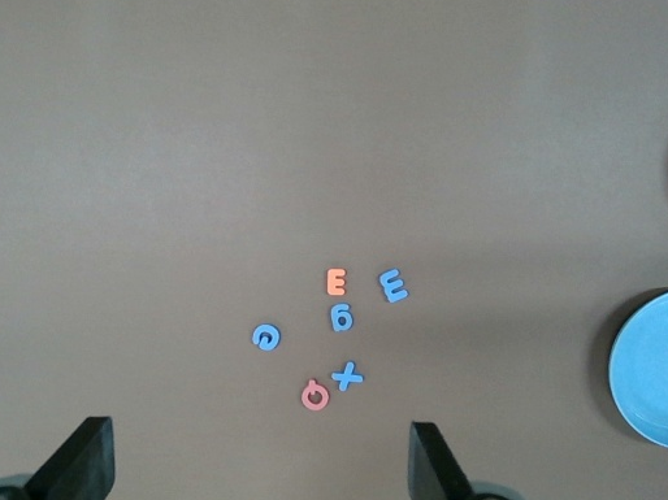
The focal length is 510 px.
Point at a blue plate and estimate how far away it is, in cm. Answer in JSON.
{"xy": [658, 357], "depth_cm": 60.8}
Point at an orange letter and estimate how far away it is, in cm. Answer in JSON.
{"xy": [337, 273], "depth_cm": 61.5}
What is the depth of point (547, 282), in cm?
61.1
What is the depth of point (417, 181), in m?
0.61
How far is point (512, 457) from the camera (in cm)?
63.1
